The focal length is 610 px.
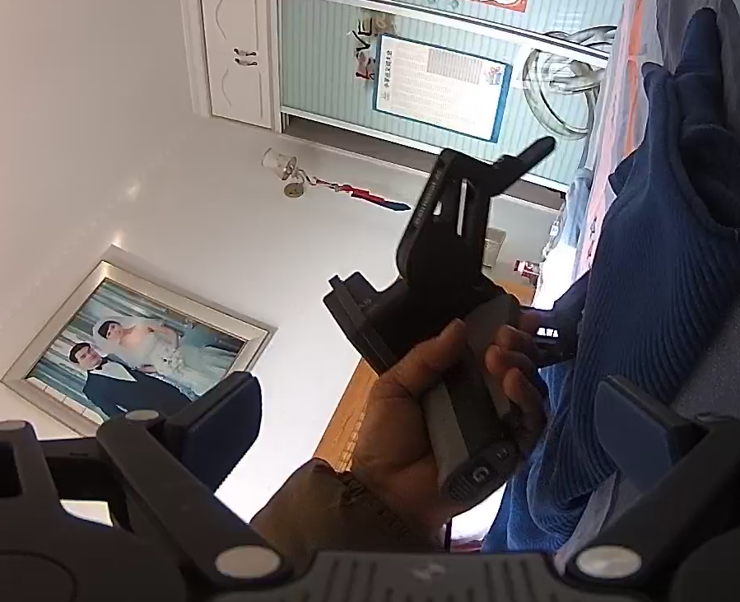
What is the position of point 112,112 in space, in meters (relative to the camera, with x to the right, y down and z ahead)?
(-1.216, -0.840, 2.592)

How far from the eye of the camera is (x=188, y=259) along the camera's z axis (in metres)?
2.621

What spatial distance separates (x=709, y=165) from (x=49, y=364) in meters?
2.485

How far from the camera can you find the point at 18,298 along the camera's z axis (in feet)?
7.684

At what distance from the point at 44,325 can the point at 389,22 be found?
2005 mm

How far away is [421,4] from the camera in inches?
96.58

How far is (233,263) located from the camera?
2.618 m

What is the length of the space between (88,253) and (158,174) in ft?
1.947

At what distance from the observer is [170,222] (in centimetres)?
276.0

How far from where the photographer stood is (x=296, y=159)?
303.3 cm

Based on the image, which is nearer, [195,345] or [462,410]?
[462,410]

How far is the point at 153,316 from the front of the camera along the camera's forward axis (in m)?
2.417

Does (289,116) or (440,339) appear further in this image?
(289,116)

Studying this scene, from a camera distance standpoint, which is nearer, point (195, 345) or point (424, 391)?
point (424, 391)

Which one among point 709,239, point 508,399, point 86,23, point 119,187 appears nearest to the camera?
point 709,239

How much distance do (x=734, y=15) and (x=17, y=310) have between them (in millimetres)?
2710

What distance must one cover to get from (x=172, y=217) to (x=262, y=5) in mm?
1105

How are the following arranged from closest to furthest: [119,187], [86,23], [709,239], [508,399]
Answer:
[709,239] → [508,399] → [86,23] → [119,187]

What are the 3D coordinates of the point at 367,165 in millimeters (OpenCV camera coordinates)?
(-16, -679, 3043)

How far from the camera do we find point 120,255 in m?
2.619

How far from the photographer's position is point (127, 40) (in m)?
2.513

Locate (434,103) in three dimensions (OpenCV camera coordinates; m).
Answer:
(0.294, -0.923, 2.773)

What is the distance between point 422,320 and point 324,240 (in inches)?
93.49
